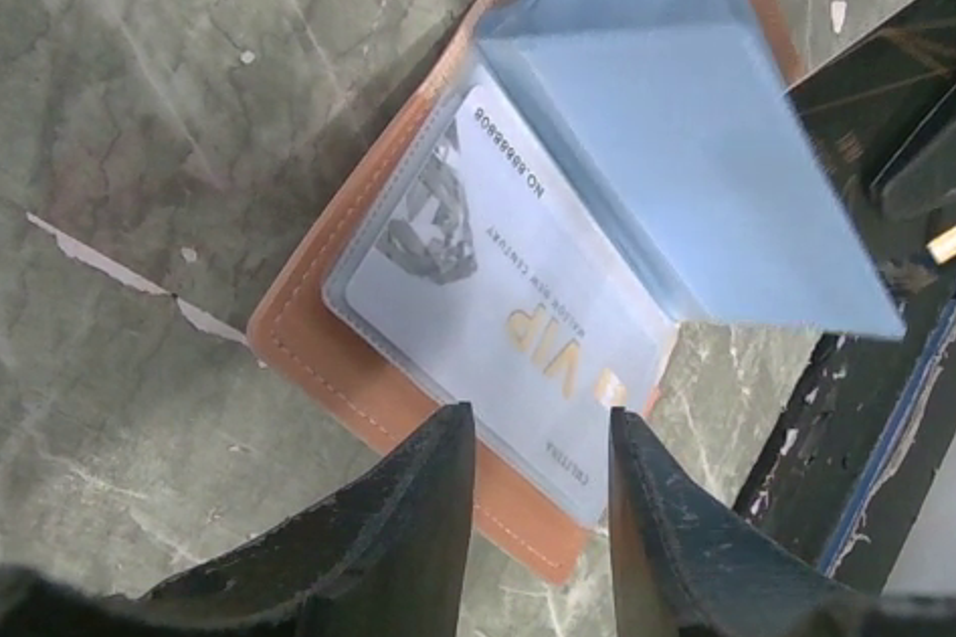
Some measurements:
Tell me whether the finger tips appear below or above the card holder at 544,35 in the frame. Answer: below
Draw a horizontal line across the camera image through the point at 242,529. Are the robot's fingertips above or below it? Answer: above
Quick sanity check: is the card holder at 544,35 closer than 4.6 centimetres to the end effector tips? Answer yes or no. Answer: no
